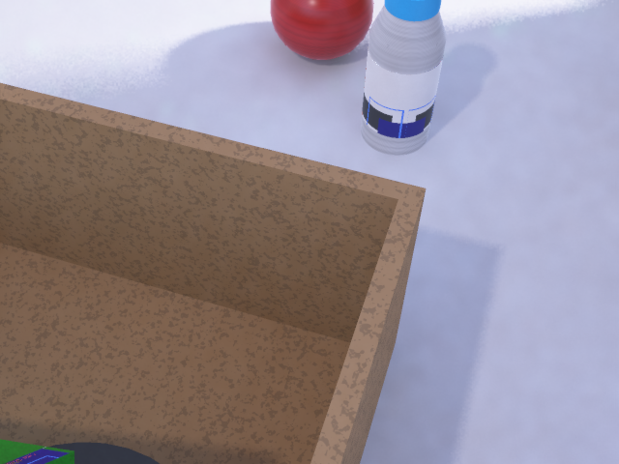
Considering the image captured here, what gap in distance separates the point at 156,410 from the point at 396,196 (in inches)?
6.33

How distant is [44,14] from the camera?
1.912ft

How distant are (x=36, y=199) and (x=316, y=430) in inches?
6.96

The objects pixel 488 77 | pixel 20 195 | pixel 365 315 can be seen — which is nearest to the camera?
pixel 365 315

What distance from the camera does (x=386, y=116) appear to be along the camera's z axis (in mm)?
482

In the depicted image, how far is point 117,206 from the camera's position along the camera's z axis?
390mm

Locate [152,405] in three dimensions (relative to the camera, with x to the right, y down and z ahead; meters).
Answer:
(-0.075, 0.083, 0.396)

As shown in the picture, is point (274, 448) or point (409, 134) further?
point (409, 134)

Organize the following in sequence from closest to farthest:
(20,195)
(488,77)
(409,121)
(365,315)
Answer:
1. (365,315)
2. (20,195)
3. (409,121)
4. (488,77)

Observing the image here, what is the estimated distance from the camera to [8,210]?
0.42 meters

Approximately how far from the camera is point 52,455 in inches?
9.36

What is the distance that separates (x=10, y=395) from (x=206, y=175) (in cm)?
15.0

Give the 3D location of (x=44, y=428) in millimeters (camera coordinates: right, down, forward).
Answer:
(-123, 92, 388)

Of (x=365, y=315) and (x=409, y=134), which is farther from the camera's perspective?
(x=409, y=134)

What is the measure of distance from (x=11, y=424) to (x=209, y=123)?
0.22 m

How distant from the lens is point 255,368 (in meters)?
0.41

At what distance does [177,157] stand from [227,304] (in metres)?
0.11

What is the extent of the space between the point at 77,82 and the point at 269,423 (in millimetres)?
273

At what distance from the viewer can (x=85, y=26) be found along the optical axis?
1.887 ft

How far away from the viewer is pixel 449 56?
56.3 cm

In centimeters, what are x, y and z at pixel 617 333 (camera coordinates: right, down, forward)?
(16.0, 5.3, 43.1)

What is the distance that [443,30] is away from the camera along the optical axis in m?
0.45

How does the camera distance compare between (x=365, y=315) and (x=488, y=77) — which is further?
(x=488, y=77)
